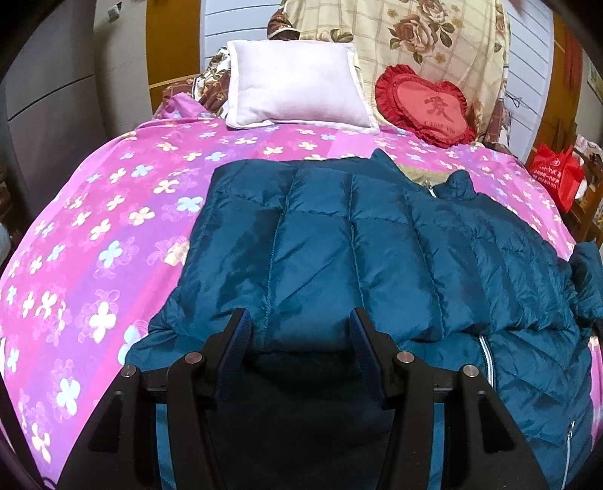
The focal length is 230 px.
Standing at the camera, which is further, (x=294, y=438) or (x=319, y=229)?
(x=319, y=229)

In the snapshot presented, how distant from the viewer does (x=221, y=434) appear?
0.095 m

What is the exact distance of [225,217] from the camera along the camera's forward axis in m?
0.169

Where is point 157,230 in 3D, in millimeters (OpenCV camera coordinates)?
(-172, -26, 237)

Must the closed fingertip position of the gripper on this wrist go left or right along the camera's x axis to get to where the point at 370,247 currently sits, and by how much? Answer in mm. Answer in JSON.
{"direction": "right", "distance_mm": 52}

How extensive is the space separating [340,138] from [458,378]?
20.24 inches

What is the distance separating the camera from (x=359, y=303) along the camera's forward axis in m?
0.144

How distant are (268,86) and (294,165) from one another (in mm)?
398

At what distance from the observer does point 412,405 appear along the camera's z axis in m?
0.052

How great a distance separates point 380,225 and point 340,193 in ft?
0.175

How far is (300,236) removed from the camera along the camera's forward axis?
175 millimetres

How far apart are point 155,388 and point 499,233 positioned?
0.337 meters

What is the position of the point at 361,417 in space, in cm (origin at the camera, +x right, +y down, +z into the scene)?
(3.5, 9.6, 10.8)

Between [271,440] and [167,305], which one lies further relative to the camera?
[167,305]

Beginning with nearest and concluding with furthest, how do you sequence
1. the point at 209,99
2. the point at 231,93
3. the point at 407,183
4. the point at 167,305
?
1. the point at 167,305
2. the point at 407,183
3. the point at 231,93
4. the point at 209,99

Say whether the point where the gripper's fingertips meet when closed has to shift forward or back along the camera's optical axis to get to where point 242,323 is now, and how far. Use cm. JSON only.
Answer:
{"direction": "back", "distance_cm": 2.2}

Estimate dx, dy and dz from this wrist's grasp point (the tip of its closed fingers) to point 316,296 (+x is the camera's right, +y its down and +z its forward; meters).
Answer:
(0.009, -0.008, 0.015)

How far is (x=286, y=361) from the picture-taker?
132 millimetres

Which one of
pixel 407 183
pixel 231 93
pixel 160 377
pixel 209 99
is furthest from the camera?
pixel 209 99

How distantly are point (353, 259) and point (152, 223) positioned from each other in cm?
24.2

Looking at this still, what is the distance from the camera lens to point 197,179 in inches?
12.44

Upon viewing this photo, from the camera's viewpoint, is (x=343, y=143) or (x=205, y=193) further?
(x=343, y=143)

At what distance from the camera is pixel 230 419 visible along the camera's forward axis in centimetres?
10.3

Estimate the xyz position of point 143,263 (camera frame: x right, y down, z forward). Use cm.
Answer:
(-16.7, 1.1, 20.3)

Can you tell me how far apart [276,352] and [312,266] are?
2.45 inches

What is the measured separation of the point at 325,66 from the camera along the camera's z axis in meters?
0.511

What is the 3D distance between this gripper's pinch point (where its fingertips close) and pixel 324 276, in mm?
35
